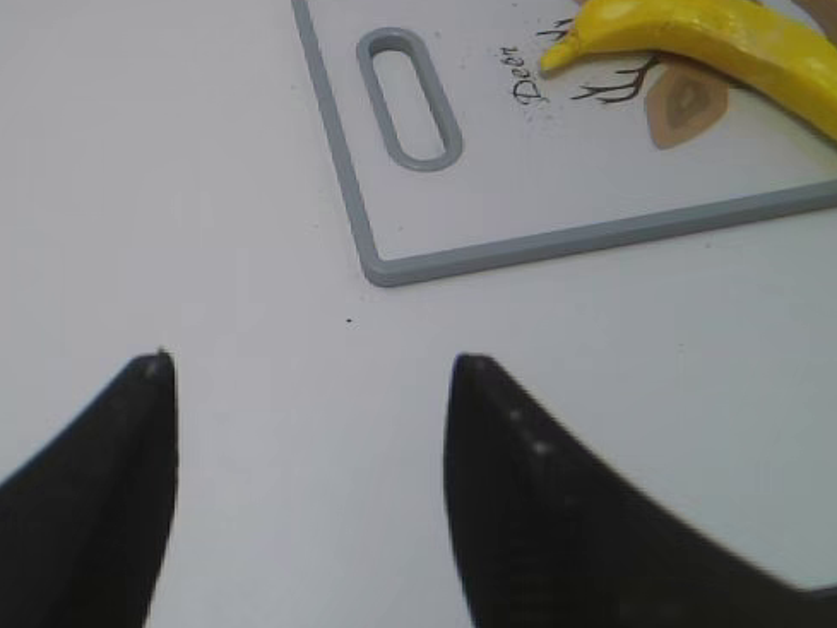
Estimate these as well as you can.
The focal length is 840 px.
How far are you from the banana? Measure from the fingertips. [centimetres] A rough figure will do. 39 centimetres
